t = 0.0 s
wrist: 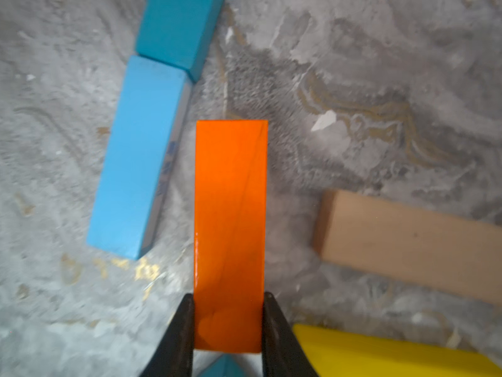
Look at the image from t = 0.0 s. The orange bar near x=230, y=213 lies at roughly 3.2 inches from the camera.
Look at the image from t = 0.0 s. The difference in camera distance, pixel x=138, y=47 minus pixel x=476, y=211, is -0.9 inches.
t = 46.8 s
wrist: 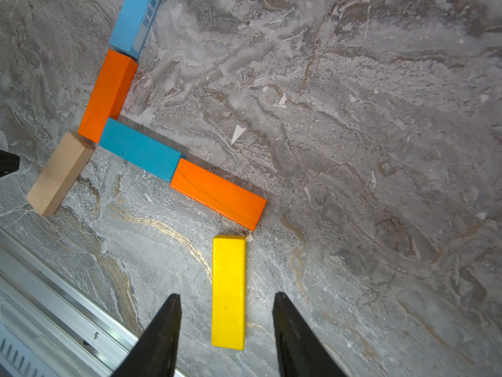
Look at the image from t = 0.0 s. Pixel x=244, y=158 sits 3.2 inches from the camera.
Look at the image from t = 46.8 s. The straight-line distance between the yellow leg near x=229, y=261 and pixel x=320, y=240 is 3.3 inches.
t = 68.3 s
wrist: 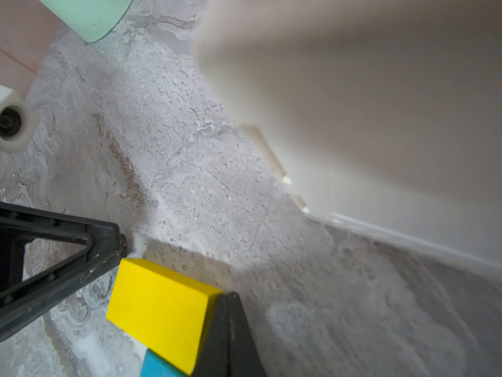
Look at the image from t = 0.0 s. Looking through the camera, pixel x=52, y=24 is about 4.0 inches away.
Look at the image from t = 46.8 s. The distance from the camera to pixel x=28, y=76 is 9.0 inches.
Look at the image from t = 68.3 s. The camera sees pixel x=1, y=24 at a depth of 11.1 inches.
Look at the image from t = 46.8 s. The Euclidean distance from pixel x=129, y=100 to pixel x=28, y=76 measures 5.8 inches.
